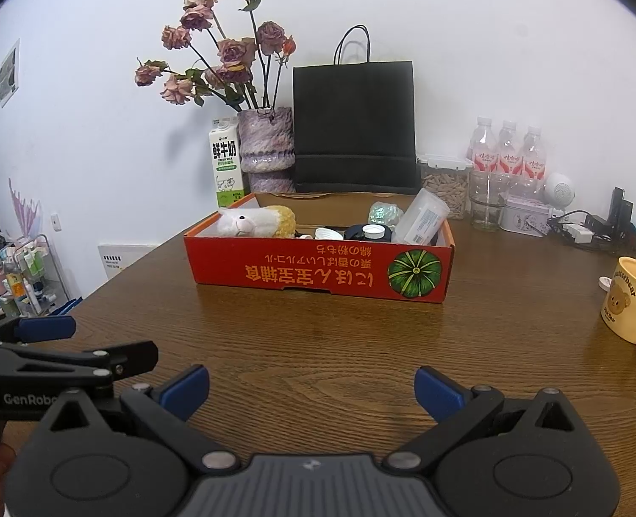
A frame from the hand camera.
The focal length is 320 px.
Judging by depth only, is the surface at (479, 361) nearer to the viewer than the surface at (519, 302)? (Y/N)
Y
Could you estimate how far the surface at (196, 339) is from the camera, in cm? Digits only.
30.4
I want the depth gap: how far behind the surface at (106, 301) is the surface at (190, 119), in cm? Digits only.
41.5
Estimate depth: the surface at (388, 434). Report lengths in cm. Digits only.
19.3
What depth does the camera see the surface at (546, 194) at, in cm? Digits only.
57.1
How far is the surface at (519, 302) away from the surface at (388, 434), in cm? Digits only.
25.5
